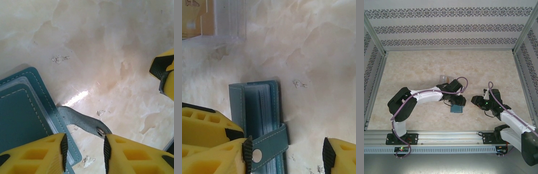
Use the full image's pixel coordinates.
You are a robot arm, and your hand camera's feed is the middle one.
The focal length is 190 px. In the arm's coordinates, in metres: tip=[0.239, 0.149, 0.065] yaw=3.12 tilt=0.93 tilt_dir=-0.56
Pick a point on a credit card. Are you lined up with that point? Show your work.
Credit card: at (187, 1)
Where the gripper would land if it went straight down: (347, 125)
Offset right in the image ≈ -0.196 m
Offset up in the image ≈ 0.130 m
Image right, in the arm's axes = (cos(yaw), sin(yaw)) = (cos(3.12), sin(3.12)) = (-1.000, 0.022)
Image up, in the arm's axes = (-sin(yaw), cos(yaw)) = (-0.022, -1.000)
Move = offset right × image right + offset up × image up = -0.196 × (-1.000, 0.022) + 0.130 × (-0.022, -1.000) = (0.193, -0.134) m
Target = tip + move = (0.239, 0.149) + (0.193, -0.134) = (0.432, 0.015) m
Length of the move = √(0.193² + (-0.134)²) = 0.235 m
Lined up (within 0.02 m)? 0.235 ≥ 0.02, so no
